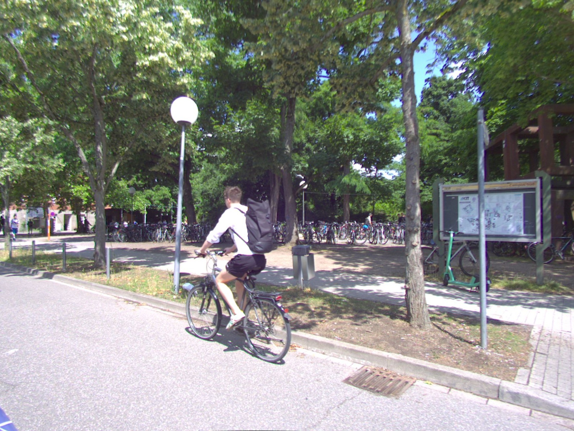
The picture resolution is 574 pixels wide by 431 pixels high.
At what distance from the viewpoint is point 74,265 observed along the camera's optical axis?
11.1 m

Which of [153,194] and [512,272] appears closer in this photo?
[512,272]

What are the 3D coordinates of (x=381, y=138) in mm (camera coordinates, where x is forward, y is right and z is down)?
(12758, 3266, -2611)

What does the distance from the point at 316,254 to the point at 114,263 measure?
24.9 ft

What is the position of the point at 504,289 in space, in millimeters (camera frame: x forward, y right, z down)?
(7537, 4334, 1435)

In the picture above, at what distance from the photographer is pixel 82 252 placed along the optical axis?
1680cm

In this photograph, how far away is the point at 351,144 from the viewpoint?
42.8 ft

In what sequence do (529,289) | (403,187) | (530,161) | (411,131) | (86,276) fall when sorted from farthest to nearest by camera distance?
(403,187) > (530,161) > (86,276) > (529,289) > (411,131)

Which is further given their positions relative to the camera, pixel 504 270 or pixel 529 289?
pixel 504 270

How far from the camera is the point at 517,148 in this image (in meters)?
13.6

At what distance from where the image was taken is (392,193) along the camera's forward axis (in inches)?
1276

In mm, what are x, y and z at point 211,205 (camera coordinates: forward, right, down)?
(34903, -7470, -955)

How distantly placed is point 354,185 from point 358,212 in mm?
15863

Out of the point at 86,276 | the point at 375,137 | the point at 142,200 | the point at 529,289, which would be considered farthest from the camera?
the point at 142,200

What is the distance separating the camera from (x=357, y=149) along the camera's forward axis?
12835 mm

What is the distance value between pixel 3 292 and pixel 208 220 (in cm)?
3286

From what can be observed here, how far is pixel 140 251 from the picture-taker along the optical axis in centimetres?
1723

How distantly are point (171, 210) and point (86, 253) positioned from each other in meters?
27.4

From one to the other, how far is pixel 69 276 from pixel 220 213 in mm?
34115

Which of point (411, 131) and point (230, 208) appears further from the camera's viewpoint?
point (230, 208)

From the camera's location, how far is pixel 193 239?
20.1m

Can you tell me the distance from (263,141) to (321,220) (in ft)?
84.3

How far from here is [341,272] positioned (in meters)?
10.2
